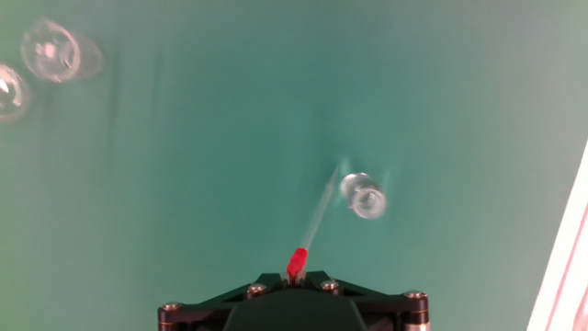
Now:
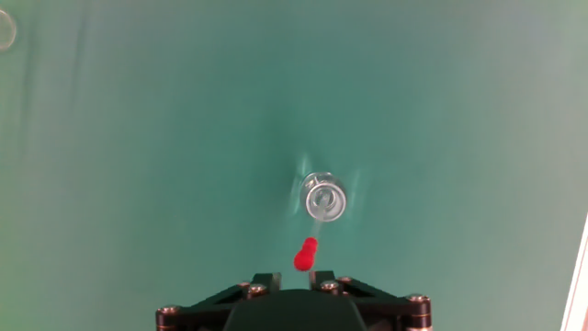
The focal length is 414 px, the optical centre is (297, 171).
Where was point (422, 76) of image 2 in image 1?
[443, 93]
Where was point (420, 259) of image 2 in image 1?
[436, 239]
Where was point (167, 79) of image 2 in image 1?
[231, 97]
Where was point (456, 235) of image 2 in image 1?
[465, 220]
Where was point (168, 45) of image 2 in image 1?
[232, 68]
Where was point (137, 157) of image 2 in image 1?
[207, 162]
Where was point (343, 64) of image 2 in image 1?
[378, 83]
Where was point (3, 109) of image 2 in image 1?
[92, 123]
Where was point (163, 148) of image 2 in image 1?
[229, 154]
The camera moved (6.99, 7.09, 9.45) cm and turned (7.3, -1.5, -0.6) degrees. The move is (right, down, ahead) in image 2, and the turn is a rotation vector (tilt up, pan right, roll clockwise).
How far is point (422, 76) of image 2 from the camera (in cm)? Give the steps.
Same point in image 1: (443, 93)
Lens distortion: small
Without the rotation = (443, 93) rotated by (-7.3, 1.5, 0.6) degrees = (453, 148)
Disparity in y = 148 − 76 = 72 px
Pixels from centre = 148 − 171 = -23 px
Depth = (focal length × move down − pixels from centre × move ahead) / disparity = (414 × 7.09 − (-23) × 9.45) / 72 = (2935.26 − (-217.35)) / 72 = 3152.61 / 72 = 43.8 cm
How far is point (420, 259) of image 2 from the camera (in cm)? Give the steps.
Same point in image 1: (436, 239)
Lens distortion: small
Without the rotation = (436, 239) rotated by (-7.3, 1.5, 0.6) degrees = (452, 297)
Disparity in y = 297 − 259 = 38 px
Pixels from centre = 297 − 171 = 126 px
Depth = (focal length × move down − pixels from centre × move ahead) / disparity = (414 × 7.09 − 126 × 9.45) / 38 = (2935.26 − 1190.7) / 38 = 1744.56 / 38 = 45.9 cm
